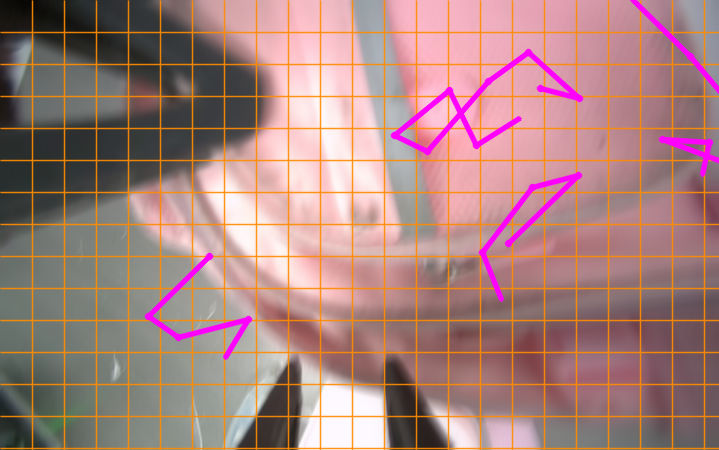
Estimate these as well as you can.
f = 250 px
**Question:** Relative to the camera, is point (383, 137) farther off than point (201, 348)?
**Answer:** No.

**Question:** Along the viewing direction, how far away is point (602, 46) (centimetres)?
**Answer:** That's 6.6 cm.

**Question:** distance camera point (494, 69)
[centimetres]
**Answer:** 6.8 cm.

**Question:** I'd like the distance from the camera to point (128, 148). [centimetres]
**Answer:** Point (128, 148) sits about 5.1 cm away.

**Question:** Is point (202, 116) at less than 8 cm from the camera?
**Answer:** Yes.

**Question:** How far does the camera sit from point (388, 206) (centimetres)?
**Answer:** That's 7.1 cm.

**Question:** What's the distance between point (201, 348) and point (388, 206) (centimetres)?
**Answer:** Straight line: 22.8 cm.

